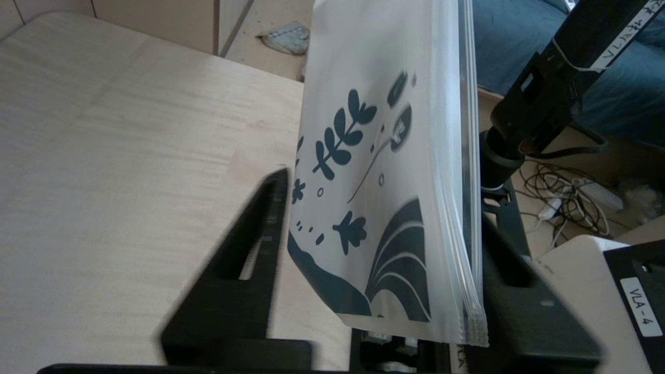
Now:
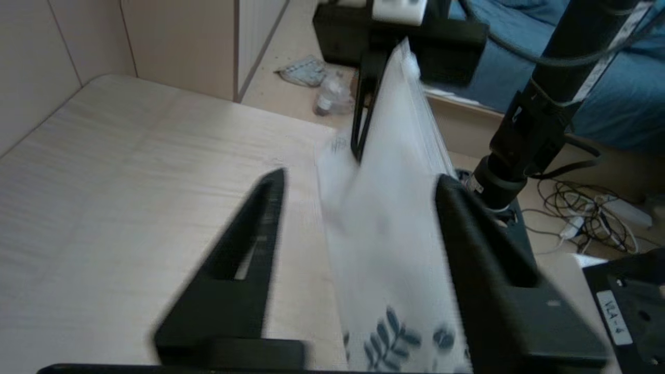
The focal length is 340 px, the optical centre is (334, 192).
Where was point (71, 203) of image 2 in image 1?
[9, 163]
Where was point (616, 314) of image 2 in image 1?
[643, 303]
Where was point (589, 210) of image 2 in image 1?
[566, 192]
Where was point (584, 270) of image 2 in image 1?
[605, 254]
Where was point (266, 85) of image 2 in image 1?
[247, 50]
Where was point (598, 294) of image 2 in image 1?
[622, 281]
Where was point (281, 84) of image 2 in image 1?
[264, 50]
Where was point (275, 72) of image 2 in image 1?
[257, 37]
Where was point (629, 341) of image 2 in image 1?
[659, 332]
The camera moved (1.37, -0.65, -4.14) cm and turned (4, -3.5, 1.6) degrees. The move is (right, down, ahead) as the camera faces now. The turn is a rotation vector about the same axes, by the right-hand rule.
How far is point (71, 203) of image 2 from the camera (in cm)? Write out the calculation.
In image 1: (9, 163)
Lens distortion: small
Without the rotation = (9, 163) rotated by (-4, 3.5, -1.6) degrees = (47, 196)
Disparity in x = 47 - 71 = -24 px
Pixels from centre = 47 - 334 = -287 px
Depth = (focal length * move right - pixels from centre * move ahead) / disparity = (340 * 1.37 - (-287) * (-4.14)) / (-24) = (465.8 - 1188.18) / (-24) = -722.38 / (-24) = 30.1 cm
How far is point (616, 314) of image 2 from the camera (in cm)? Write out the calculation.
In image 1: (643, 303)
Lens distortion: small
Without the rotation = (643, 303) rotated by (-4, 3.5, -1.6) degrees = (696, 328)
Disparity in x = 696 - 616 = 80 px
Pixels from centre = 696 - 334 = 362 px
Depth = (focal length * move right - pixels from centre * move ahead) / disparity = (340 * 1.37 - 362 * (-4.14)) / 80 = (465.8 - (-1498.68)) / 80 = 1964.48 / 80 = 24.6 cm
